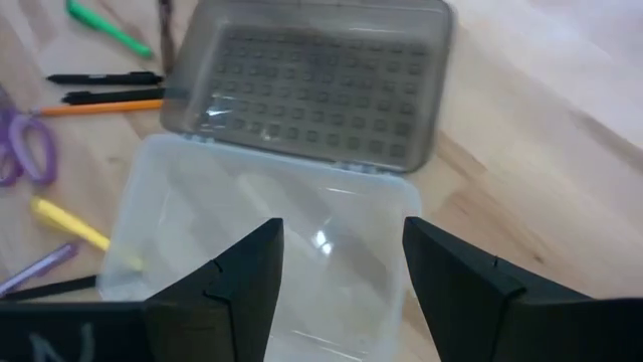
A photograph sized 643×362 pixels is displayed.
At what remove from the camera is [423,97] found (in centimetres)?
25.1

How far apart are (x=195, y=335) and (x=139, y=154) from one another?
0.303 meters

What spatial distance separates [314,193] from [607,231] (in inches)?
7.72

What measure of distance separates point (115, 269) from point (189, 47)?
215 millimetres

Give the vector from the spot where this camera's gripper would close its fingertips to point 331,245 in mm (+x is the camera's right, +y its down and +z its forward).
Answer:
(-3, 30, 136)

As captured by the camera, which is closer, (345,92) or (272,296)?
(272,296)

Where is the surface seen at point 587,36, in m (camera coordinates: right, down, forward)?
(0.195, -0.105, 0.236)

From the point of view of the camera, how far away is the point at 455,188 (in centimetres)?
23.5

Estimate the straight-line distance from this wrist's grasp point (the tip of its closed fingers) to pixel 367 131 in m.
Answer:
0.159

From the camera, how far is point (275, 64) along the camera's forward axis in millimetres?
286

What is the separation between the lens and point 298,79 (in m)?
0.278

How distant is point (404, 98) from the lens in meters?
0.254

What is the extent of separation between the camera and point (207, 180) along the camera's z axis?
10.99 inches

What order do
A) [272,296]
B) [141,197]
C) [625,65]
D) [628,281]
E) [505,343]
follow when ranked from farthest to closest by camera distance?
1. [141,197]
2. [625,65]
3. [628,281]
4. [272,296]
5. [505,343]

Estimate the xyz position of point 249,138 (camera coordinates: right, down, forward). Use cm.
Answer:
(-6.0, -3.6, 27.7)

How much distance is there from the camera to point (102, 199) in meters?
0.300

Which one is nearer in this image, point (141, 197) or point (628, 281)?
point (628, 281)

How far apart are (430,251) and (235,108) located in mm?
238

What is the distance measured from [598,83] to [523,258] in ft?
0.442

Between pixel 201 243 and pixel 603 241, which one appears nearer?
pixel 603 241

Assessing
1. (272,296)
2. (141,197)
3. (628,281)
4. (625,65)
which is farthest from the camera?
(141,197)

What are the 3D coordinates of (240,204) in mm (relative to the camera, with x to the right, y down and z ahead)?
(-65, 19, 268)

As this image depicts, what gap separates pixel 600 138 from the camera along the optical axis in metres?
0.221

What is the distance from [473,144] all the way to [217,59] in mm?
233

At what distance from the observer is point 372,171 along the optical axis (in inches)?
9.85

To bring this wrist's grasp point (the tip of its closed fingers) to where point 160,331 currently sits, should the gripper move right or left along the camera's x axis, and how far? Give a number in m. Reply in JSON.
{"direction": "left", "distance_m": 0.028}

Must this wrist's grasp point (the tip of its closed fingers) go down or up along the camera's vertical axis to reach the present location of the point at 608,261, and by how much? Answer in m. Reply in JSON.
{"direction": "down", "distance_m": 0.033}
